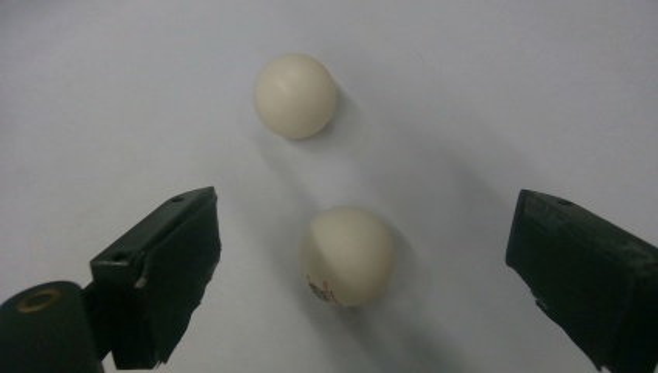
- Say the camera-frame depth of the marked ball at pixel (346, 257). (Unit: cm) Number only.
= 12.3
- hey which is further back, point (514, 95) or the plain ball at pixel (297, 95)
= point (514, 95)
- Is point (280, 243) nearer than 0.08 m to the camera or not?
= no
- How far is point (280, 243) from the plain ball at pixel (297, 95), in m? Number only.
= 0.069
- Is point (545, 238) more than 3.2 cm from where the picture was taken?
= yes
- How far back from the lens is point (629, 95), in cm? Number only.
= 18.2
